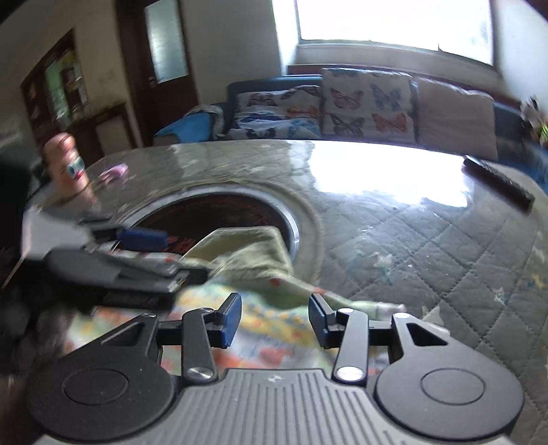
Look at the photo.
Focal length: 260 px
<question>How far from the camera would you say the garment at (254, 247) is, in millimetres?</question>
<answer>236 mm.</answer>
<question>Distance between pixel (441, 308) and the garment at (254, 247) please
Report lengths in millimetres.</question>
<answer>177 mm.</answer>
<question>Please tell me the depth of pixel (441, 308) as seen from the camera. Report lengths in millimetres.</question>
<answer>170 mm.</answer>
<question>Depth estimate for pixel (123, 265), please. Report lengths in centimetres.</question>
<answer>14.3 cm.</answer>
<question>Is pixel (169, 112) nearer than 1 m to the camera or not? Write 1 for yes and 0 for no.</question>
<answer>0</answer>
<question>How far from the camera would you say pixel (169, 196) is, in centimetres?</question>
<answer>38.4 cm.</answer>
